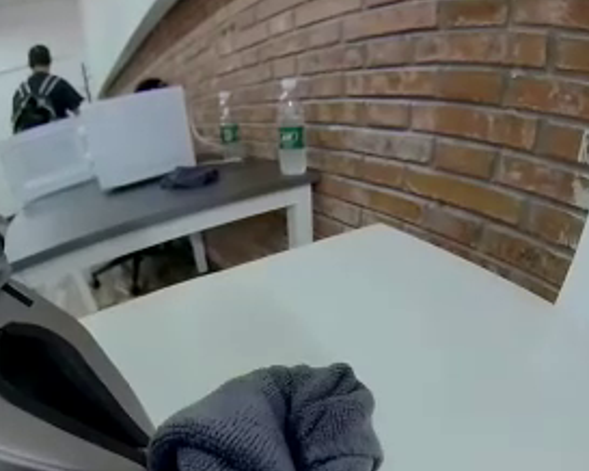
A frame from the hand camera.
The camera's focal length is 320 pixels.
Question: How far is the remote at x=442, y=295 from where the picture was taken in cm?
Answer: I can't see the remote here.

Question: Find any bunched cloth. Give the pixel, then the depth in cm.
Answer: x=270, y=463, 7.5 cm

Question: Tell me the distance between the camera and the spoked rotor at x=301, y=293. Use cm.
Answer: I can't find the spoked rotor in this picture.

